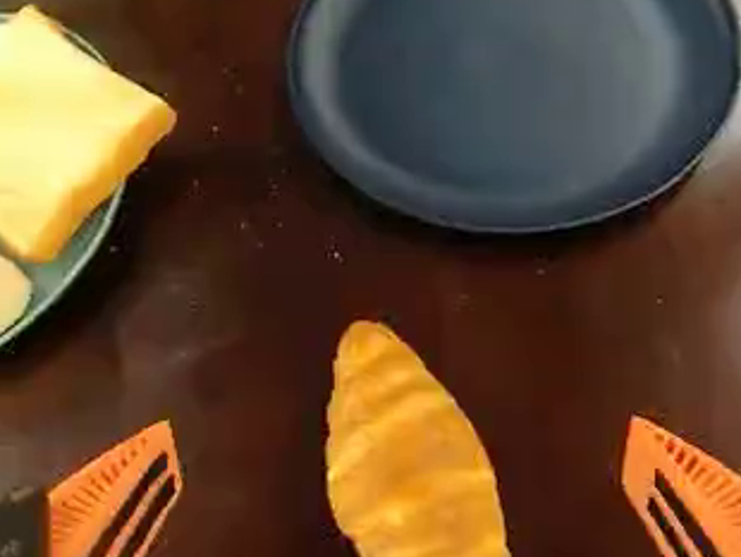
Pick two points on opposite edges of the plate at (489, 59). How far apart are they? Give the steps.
True size ≈ 25.7 cm
Opposite edges: (288, 59), (739, 59)
Size in the image = 739 - 288 = 451 px
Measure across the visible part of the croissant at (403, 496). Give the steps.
True size ≈ 6.5 cm
Opposite edges: (340, 529), (485, 456)
Size in the image = sqrt((485 - 340)^2 + (529 - 456)^2) = 162 px
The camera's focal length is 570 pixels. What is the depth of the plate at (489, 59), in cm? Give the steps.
Depth = focal length * true size / size in the image = 570 * 25.7 / 451 = 32.5 cm
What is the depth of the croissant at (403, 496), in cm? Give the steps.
Depth = focal length * true size / size in the image = 570 * 6.5 / 162 = 22.9 cm
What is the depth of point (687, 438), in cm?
26.1
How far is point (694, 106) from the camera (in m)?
0.311
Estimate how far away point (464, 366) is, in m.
0.282
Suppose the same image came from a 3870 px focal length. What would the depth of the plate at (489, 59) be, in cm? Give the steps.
Depth = focal length * true size / size in the image = 3870 * 25.7 / 451 = 220.5 cm
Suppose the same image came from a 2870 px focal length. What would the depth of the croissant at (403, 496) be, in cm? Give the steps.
Depth = focal length * true size / size in the image = 2870 * 6.5 / 162 = 115.2 cm
